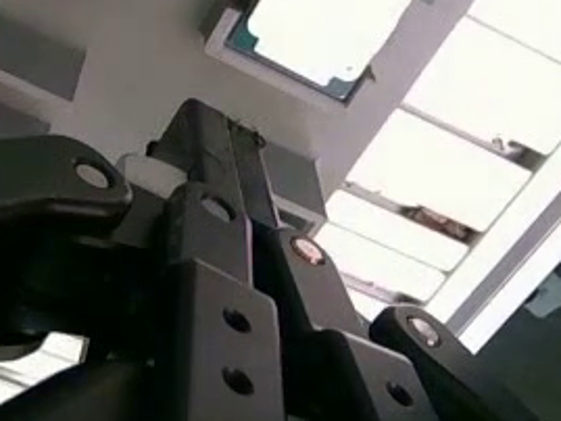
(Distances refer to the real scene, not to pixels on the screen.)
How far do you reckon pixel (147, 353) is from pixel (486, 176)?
26 centimetres
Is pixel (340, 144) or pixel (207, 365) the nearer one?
Pixel (207, 365)
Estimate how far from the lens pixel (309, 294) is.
12 centimetres
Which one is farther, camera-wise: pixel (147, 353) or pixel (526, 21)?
Pixel (526, 21)
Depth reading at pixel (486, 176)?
33 centimetres
